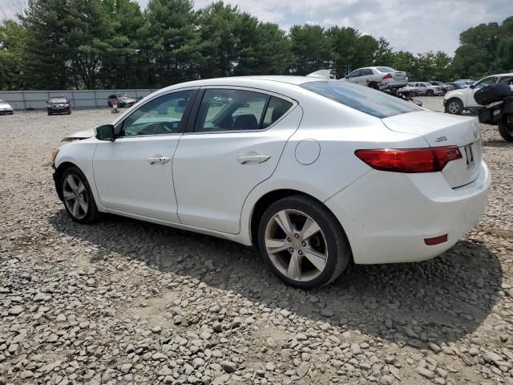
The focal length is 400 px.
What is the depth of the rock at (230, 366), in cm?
237.7
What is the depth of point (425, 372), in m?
2.250
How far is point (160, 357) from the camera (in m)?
2.486
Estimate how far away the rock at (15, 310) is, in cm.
303.1
